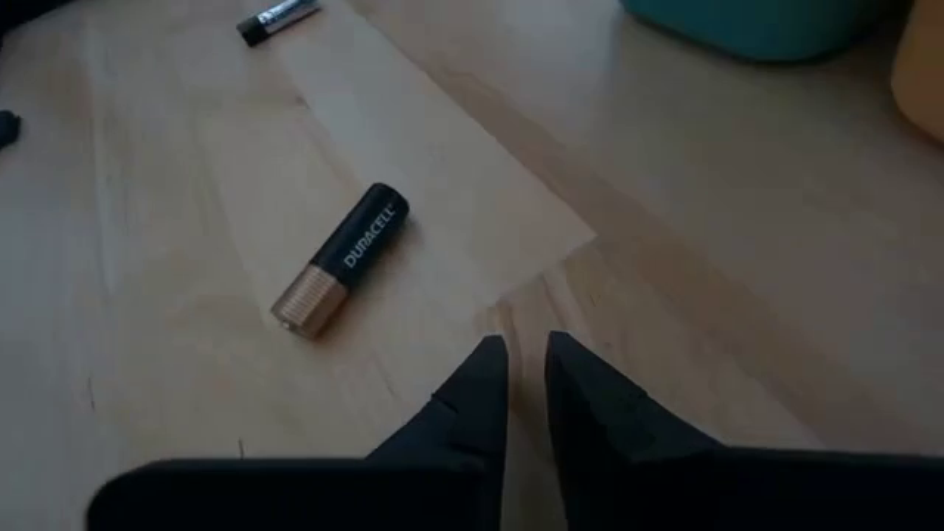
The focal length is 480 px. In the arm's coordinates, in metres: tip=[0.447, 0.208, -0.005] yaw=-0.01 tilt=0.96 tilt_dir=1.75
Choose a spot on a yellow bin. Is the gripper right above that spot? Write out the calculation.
Yellow bin: at (919, 64)
Spot straight below the gripper: (529, 362)
Offset right in the image ≈ 0.102 m
Offset up in the image ≈ 0.061 m
Image right, in the arm's axes = (cos(yaw), sin(yaw)) = (cos(-0.01), sin(-0.01)) = (1.000, -0.010)
Image up, in the arm's axes = (-sin(yaw), cos(yaw)) = (0.010, 1.000)
Move = offset right × image right + offset up × image up = 0.102 × (1.000, -0.010) + 0.061 × (0.010, 1.000) = (0.103, 0.060) m
Goal = tip + move = (0.447, 0.208) + (0.103, 0.060) = (0.550, 0.268) m
Distance to move = √(0.103² + 0.060²) = 0.119 m
Lined up (within 0.02 m)? 0.119 ≥ 0.02, so no
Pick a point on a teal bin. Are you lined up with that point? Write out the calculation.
Teal bin: at (764, 30)
Spot straight below the gripper: (529, 362)
Offset right in the image ≈ 0.077 m
Offset up in the image ≈ 0.091 m
Image right, in the arm's axes = (cos(yaw), sin(yaw)) = (cos(-0.01), sin(-0.01)) = (1.000, -0.010)
Image up, in the arm's axes = (-sin(yaw), cos(yaw)) = (0.010, 1.000)
Move = offset right × image right + offset up × image up = 0.077 × (1.000, -0.010) + 0.091 × (0.010, 1.000) = (0.078, 0.090) m
Goal = tip + move = (0.447, 0.208) + (0.078, 0.090) = (0.525, 0.298) m
Distance to move = √(0.078² + 0.090²) = 0.119 m
Lined up (within 0.02 m)? 0.119 ≥ 0.02, so no
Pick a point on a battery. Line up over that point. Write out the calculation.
Battery: at (335, 270)
Spot straight below the gripper: (529, 362)
Offset right in the image ≈ -0.049 m
Offset up in the image ≈ 0.026 m
Image right, in the arm's axes = (cos(yaw), sin(yaw)) = (cos(-0.01), sin(-0.01)) = (1.000, -0.010)
Image up, in the arm's axes = (-sin(yaw), cos(yaw)) = (0.010, 1.000)
Move = offset right × image right + offset up × image up = -0.049 × (1.000, -0.010) + 0.026 × (0.010, 1.000) = (-0.049, 0.026) m
Goal = tip + move = (0.447, 0.208) + (-0.049, 0.026) = (0.398, 0.234) m
Distance to move = √((-0.049)² + 0.026²) = 0.055 m
Lined up before the move (within 0.02 m)? 0.055 ≥ 0.02, so no
